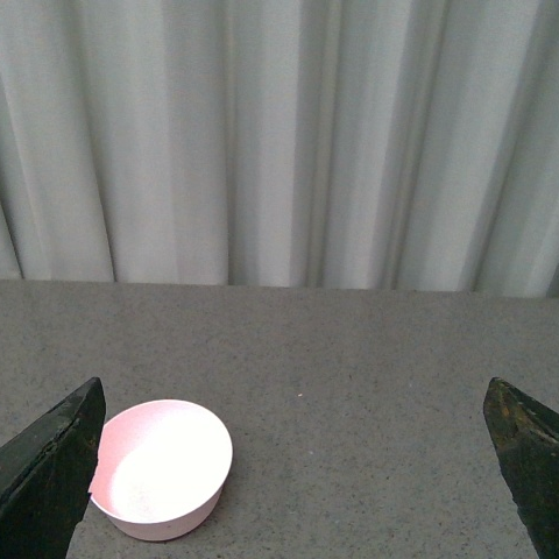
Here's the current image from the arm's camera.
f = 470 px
Q: fingers to the bowl located at (160, 468) how far
(in centimeters) No need to be exact.
A: About 36 cm
